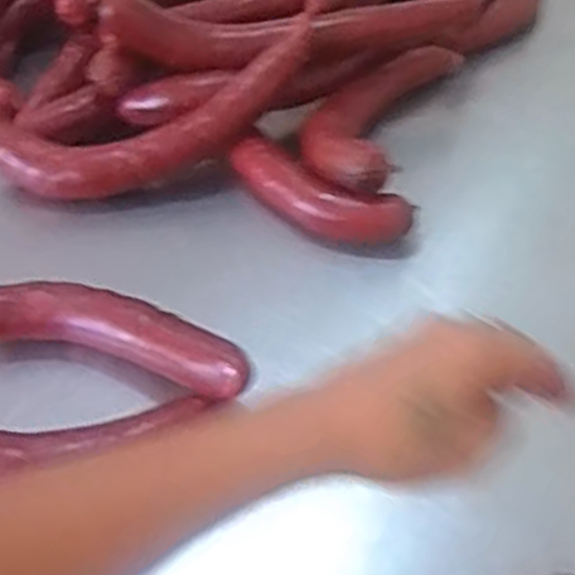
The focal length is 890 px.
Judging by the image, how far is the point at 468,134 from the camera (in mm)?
825

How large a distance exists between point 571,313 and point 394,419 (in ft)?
1.142

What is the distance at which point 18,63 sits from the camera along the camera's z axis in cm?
93.3

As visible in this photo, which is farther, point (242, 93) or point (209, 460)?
point (242, 93)

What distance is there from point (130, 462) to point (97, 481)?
0.014 metres

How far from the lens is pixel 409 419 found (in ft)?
1.227

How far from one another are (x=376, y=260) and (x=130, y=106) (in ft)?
0.860

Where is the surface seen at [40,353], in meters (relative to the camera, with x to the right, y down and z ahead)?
(-0.176, 0.046, 0.666)

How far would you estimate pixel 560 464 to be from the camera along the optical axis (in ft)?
1.974

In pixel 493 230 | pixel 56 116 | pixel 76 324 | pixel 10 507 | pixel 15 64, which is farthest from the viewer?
pixel 15 64

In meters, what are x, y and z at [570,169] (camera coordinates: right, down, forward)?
(0.256, -0.106, 0.779)

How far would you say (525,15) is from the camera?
37.39 inches

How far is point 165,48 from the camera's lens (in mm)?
771

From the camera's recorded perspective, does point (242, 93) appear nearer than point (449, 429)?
No

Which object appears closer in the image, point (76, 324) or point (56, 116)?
point (76, 324)

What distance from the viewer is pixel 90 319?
632 millimetres

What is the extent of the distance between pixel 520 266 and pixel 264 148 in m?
0.233

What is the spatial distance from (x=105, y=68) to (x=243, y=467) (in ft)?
1.679

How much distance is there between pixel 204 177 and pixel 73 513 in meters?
0.449

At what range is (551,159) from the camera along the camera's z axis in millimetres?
790

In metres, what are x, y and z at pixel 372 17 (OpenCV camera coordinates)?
(0.077, -0.246, 0.785)

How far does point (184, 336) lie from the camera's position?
23.70 inches

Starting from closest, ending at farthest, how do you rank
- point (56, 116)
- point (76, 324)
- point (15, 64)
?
point (76, 324) → point (56, 116) → point (15, 64)
